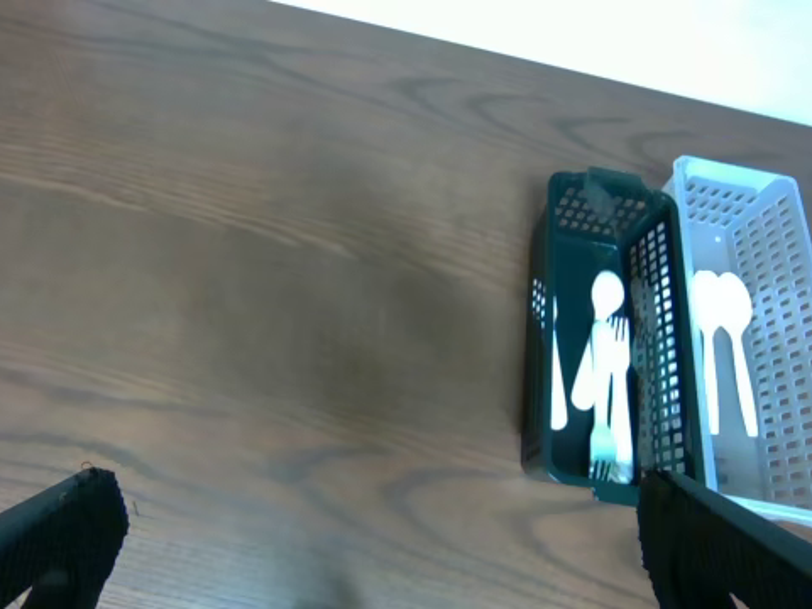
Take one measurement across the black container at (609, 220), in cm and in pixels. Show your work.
Physical span ~ 29.9 cm
Edges: (591, 170), (616, 500)
Apparent span = sqrt((616 - 591)**2 + (500 - 170)**2) = 331 px
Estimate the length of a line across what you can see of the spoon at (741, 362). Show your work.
Physical span ~ 16.5 cm
Edges: (733, 274), (749, 435)
Apparent span = sqrt((749 - 733)**2 + (435 - 274)**2) = 162 px
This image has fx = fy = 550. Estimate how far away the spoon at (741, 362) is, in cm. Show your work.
Distance from the camera = focal length * physical span / apparent span = 550 * 16.5 / 162 = 56.0 cm
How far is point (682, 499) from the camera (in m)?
0.08
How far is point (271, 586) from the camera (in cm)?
43.2
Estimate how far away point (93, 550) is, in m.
0.09
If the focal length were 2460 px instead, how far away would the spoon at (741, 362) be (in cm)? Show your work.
Distance from the camera = focal length * physical span / apparent span = 2460 * 16.5 / 162 = 250.6 cm
